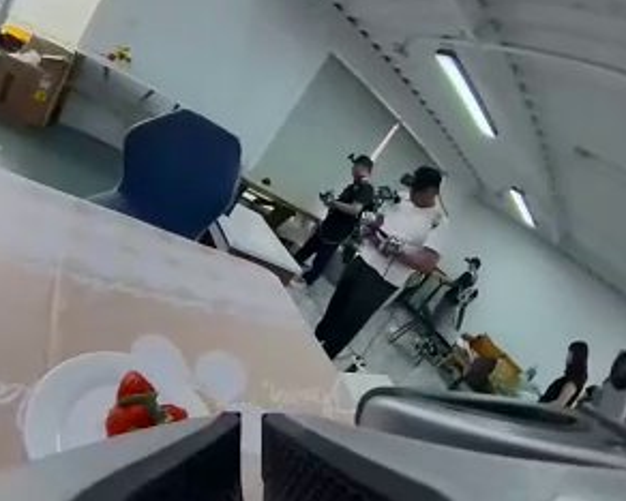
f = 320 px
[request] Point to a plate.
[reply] column 69, row 403
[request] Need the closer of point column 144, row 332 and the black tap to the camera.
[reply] I don't see a black tap.
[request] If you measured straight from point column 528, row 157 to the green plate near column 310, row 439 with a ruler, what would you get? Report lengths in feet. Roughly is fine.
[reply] There isn't a green plate in this view.
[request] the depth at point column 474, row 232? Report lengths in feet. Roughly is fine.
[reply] ~18 feet
